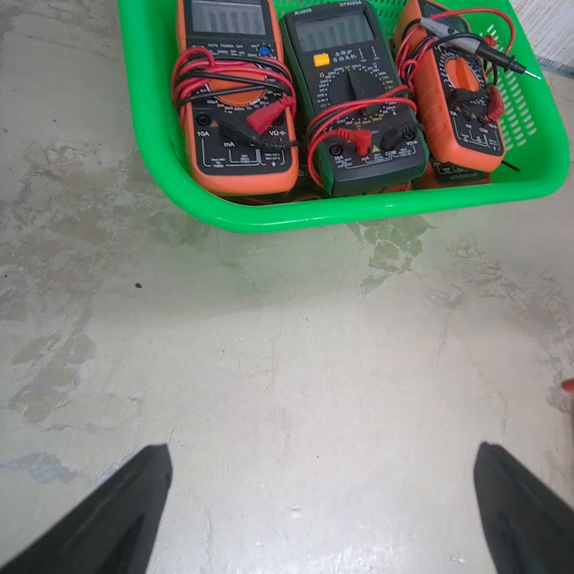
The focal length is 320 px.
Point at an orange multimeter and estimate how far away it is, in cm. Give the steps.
Location: (232, 78)
Edge pixels: (174, 100), (293, 92)
Apparent size = √((293 − 174)² + (100 − 92)²) = 119 px
Real size ≈ 8.2 cm
Depth = focal length × real size ÷ apparent size = 320 × 8.2 ÷ 119 = 22.1 cm
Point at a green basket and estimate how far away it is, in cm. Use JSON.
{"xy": [532, 122], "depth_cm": 32.2}
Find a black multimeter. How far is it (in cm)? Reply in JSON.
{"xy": [337, 54], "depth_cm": 25.1}
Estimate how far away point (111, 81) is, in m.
0.283
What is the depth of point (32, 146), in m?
0.250
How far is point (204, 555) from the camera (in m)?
0.216
